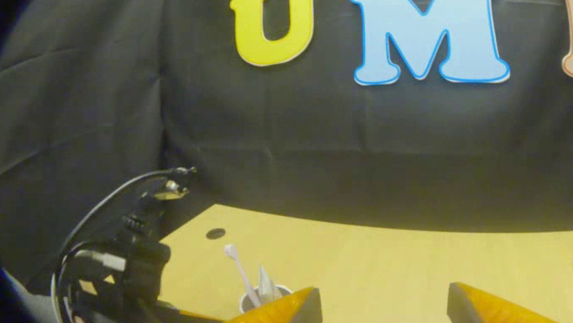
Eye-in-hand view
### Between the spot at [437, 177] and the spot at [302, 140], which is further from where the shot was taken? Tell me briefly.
Farther: the spot at [302, 140]

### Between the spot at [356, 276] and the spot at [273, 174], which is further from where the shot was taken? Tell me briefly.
Farther: the spot at [273, 174]

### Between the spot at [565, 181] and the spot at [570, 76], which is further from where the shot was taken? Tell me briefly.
Farther: the spot at [565, 181]

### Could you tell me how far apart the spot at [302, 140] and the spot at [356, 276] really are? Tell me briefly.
Approximately 45.1 cm.

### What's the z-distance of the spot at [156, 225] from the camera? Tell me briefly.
That's 85.2 cm.

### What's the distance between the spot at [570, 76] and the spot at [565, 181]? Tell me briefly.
About 30.5 cm, straight-line.

